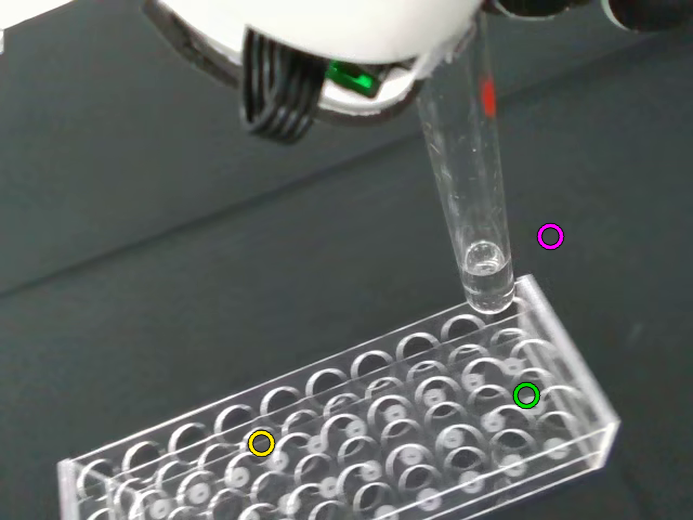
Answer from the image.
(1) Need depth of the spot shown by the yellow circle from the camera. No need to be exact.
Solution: 0.38 m
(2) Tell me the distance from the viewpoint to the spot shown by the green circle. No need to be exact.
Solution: 0.36 m
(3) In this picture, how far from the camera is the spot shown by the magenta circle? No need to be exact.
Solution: 0.41 m
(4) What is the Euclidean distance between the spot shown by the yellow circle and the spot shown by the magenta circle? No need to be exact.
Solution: 0.21 m
